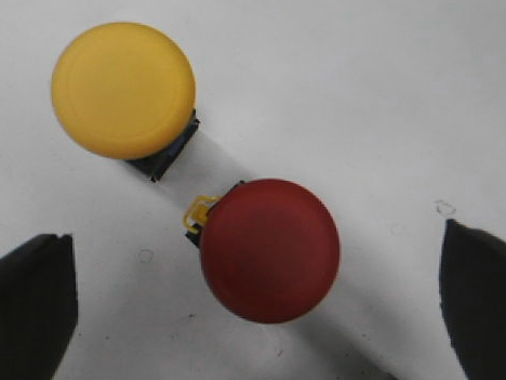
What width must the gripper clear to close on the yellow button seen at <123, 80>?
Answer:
3.8 cm
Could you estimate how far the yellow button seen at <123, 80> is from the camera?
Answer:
14.5 cm
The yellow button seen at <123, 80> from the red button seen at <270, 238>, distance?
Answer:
5.9 cm
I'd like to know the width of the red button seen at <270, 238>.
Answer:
3.8 cm
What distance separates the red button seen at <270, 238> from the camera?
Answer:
14.5 cm
